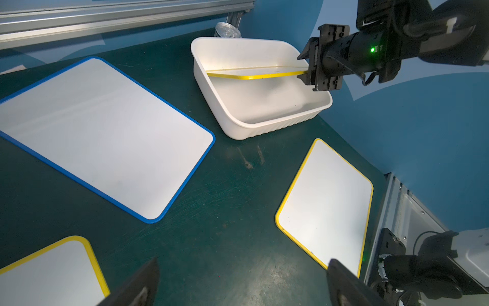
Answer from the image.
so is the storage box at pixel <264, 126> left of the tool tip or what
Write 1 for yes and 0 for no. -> 0
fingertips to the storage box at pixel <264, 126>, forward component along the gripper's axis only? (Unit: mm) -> Roughly 293 mm.
